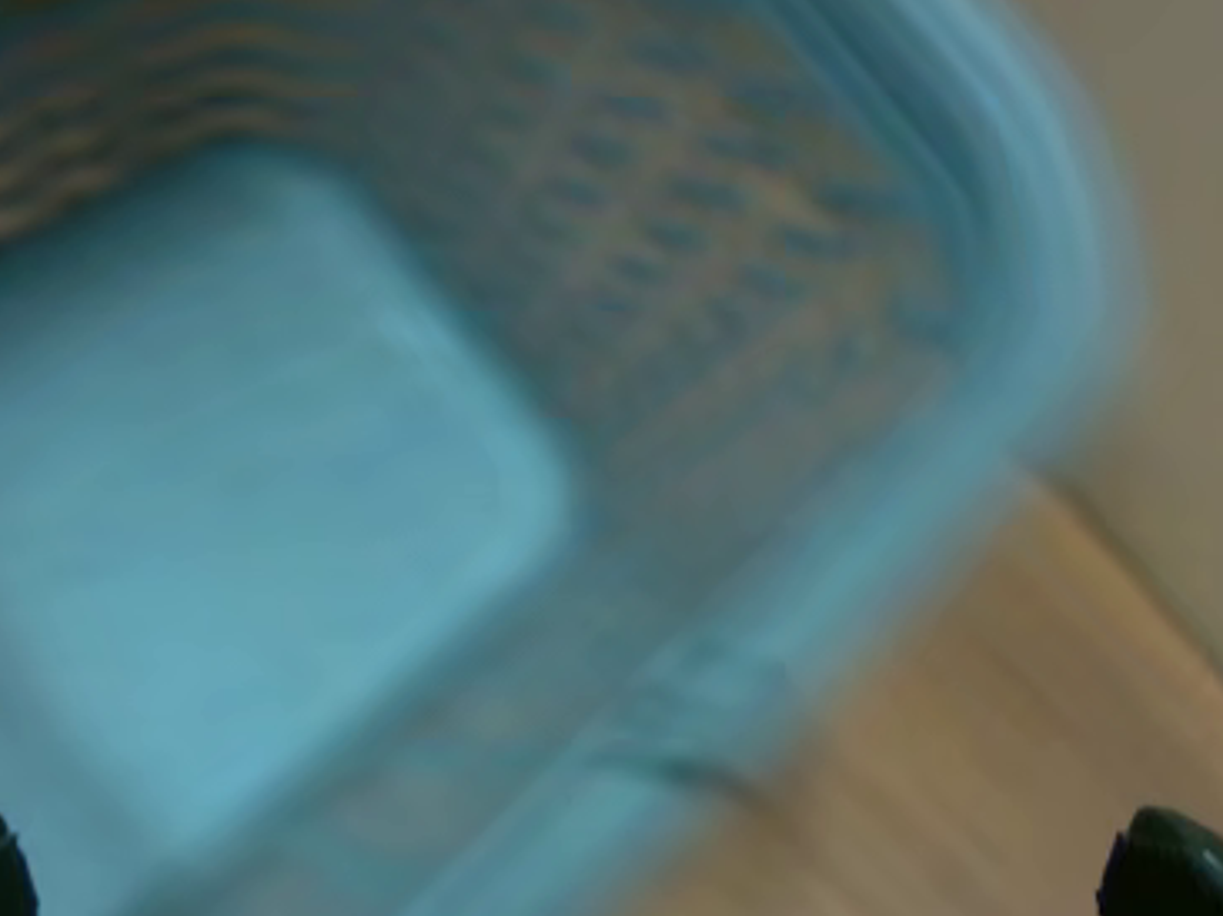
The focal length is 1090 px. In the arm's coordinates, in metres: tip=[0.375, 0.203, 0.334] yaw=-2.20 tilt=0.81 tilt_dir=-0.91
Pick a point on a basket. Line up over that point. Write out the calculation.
Basket: pixel (405, 285)
Spot straight below the gripper: (318, 847)
Gap right in the image ≈ 0.017 m
Gap up in the image ≈ 0.219 m
Image right, in the arm's axes = (cos(yaw), sin(yaw)) = (cos(-2.20), sin(-2.20)) = (-0.589, -0.808)
Image up, in the arm's axes = (-sin(yaw), cos(yaw)) = (0.808, -0.589)
Move = gap right · image right + gap up · image up = 0.017 · (-0.589, -0.808) + 0.219 · (0.808, -0.589) = (0.167, -0.143) m
Goal = tip + move = (0.375, 0.203) + (0.167, -0.143) = (0.542, 0.060) m
Distance to move = √(0.167² + (-0.143)²) = 0.220 m
Lined up before moving (within 0.02 m)? 0.220 ≥ 0.02, so no
